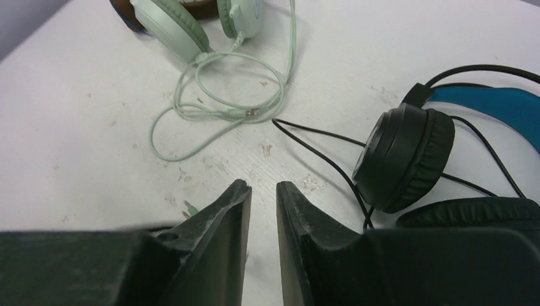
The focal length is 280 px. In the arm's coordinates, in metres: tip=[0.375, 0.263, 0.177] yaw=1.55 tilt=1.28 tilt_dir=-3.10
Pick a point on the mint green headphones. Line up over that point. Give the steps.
Mint green headphones: at (162, 15)
Spot straight below the gripper: (296, 228)
Error right in the picture ≈ -0.140 m
Error up in the picture ≈ 0.239 m
Picture right, in the arm's axes = (cos(yaw), sin(yaw)) = (cos(1.55), sin(1.55)) = (0.021, 1.000)
Picture up, in the arm's axes = (-sin(yaw), cos(yaw)) = (-1.000, 0.021)
Move = error right × picture right + error up × picture up = -0.140 × (0.021, 1.000) + 0.239 × (-1.000, 0.021) = (-0.242, -0.135) m
New position = tip + move = (0.375, 0.263) + (-0.242, -0.135) = (0.133, 0.128) m
Distance to move = √((-0.242)² + (-0.135)²) = 0.277 m
Lined up to begin with (within 0.02 m)? 0.277 ≥ 0.02, so no
